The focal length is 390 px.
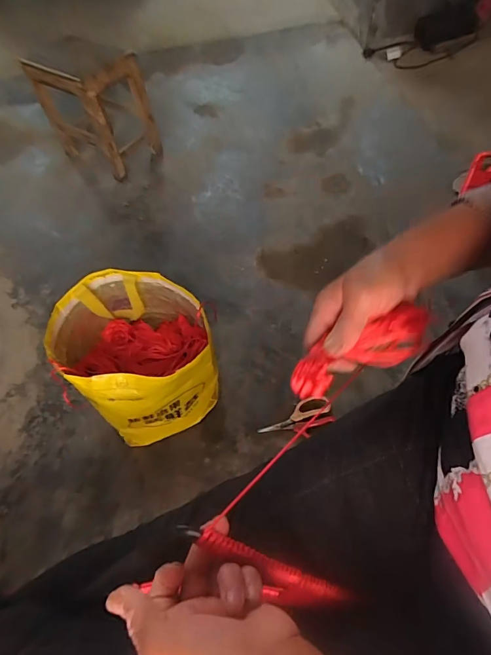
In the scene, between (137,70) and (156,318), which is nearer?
(156,318)

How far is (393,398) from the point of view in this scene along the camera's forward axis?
410 mm

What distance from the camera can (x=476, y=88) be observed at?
1139mm

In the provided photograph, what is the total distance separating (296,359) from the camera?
0.821 metres

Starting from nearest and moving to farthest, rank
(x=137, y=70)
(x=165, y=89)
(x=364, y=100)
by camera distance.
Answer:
1. (x=137, y=70)
2. (x=364, y=100)
3. (x=165, y=89)

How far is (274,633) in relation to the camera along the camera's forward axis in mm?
243

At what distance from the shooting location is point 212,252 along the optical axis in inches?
39.60

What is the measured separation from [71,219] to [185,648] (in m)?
1.138

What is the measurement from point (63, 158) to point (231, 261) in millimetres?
778

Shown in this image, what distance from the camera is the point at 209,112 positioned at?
1.333m

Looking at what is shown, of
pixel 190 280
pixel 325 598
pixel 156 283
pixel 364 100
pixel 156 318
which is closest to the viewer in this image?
pixel 325 598

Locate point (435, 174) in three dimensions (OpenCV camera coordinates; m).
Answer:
(0.541, -0.435, 1.113)

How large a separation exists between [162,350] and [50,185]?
94.7 centimetres

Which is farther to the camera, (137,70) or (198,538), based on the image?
(137,70)

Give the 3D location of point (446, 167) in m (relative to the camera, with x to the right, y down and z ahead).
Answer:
(0.605, -0.481, 1.176)

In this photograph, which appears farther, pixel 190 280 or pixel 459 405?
pixel 190 280

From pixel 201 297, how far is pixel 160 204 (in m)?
0.358

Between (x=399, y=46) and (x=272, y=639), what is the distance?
153.4 cm

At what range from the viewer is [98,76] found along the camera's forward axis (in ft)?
3.184

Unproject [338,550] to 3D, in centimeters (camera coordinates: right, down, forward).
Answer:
(8.1, 19.6, 34.4)

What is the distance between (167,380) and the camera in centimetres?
57.5

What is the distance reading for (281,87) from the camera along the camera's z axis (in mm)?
1355

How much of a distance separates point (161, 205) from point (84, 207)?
235 millimetres
